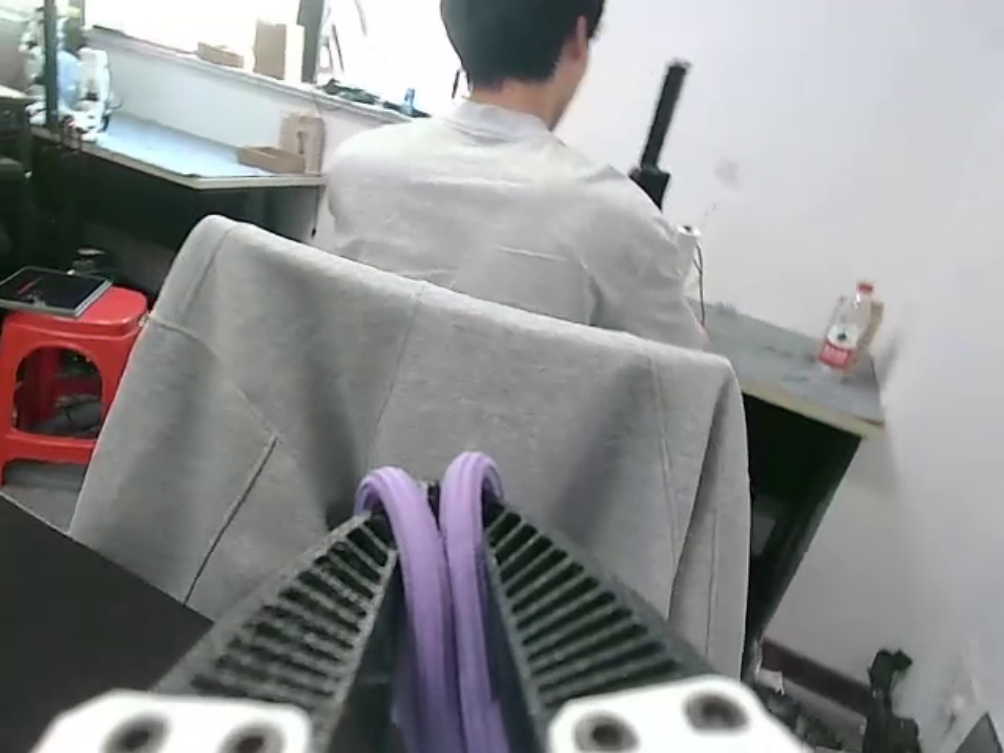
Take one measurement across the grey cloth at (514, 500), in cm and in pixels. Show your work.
Physical size: about 55.7 cm
Edge pixels: (120, 390), (747, 565)
Size in the image = sqrt((747 - 120)^2 + (565 - 390)^2) = 651 px
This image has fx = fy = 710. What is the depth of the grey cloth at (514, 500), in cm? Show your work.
Depth = focal length * physical size / size in the image = 710 * 55.7 / 651 = 60.7 cm
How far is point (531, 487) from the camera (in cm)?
58.8
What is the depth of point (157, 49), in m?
2.613
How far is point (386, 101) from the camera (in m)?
2.422
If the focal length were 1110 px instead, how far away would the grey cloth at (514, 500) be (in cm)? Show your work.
Depth = focal length * physical size / size in the image = 1110 * 55.7 / 651 = 95.0 cm
